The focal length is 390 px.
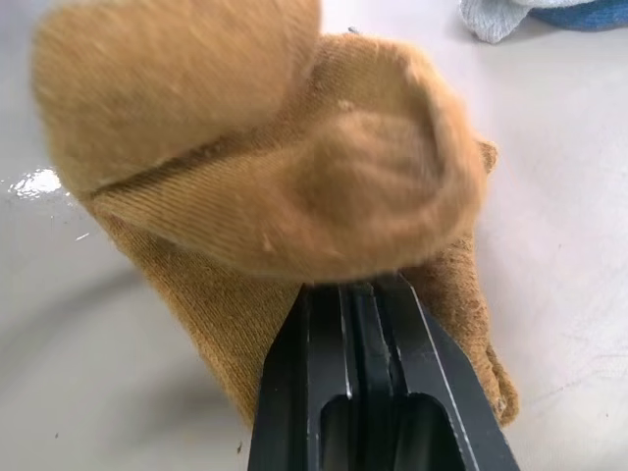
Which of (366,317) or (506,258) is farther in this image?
(506,258)

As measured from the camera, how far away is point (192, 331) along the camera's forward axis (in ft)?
0.285

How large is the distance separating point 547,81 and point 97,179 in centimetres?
16.4

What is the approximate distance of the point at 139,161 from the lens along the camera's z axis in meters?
0.070

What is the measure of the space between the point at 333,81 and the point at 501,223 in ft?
0.246

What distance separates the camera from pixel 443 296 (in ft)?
0.274

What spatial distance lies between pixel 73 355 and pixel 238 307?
0.051 metres

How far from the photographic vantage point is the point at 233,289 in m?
0.084

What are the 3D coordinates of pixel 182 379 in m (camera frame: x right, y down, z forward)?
(-0.031, 0.036, 0.097)

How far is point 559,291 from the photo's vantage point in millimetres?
114

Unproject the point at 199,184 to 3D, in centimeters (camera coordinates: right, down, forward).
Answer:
(-2.0, -0.9, 7.1)

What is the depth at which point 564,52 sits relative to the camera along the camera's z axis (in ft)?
0.524

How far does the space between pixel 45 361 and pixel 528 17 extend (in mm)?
219

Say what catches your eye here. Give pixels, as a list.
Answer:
- yellow fabric (265, 186)

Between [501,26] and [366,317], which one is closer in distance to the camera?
[366,317]

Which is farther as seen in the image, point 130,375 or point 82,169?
point 130,375

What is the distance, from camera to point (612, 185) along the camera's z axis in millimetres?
132

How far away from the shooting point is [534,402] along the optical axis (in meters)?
0.100
